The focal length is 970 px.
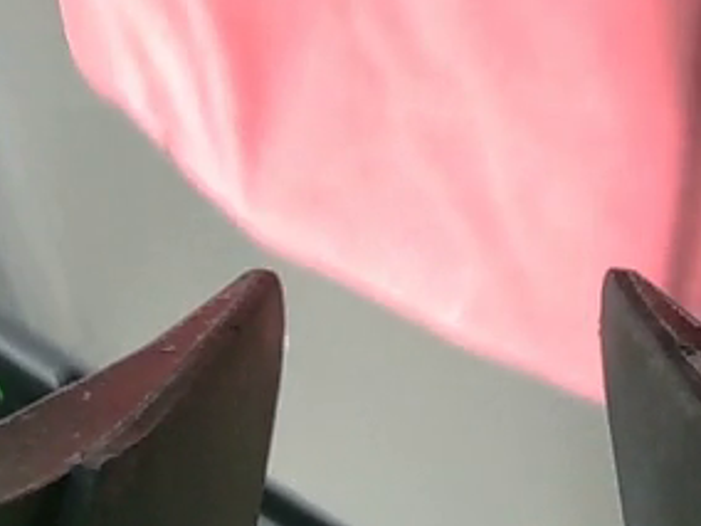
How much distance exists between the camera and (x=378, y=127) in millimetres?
247

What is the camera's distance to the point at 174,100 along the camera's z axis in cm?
30.4

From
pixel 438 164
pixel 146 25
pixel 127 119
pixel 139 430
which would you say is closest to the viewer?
pixel 139 430

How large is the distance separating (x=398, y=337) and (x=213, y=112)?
114mm

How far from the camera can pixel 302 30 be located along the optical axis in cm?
24.9

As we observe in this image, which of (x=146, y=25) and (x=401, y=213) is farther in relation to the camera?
(x=146, y=25)

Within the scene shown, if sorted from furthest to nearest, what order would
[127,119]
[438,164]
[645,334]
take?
[127,119] > [438,164] > [645,334]

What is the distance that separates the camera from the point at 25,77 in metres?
0.448

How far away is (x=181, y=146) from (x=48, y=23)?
0.432 ft

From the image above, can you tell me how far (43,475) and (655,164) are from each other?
0.471ft

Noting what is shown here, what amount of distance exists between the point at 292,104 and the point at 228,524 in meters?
0.165

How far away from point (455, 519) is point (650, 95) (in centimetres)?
26.5

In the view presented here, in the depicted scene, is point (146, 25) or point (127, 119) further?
point (127, 119)

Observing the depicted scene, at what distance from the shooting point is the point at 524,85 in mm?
202

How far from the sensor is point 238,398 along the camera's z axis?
0.120m

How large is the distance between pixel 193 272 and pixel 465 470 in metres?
0.149

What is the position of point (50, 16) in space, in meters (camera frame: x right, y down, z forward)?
(-0.121, -0.101, 0.400)

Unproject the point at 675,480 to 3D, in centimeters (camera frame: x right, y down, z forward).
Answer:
(3.4, 2.3, 10.0)

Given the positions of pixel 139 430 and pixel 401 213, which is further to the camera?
pixel 401 213

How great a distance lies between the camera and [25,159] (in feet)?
1.634

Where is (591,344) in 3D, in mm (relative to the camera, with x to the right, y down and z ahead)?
(58, 20, 231)

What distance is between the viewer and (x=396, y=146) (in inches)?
9.69

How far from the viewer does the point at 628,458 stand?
126mm
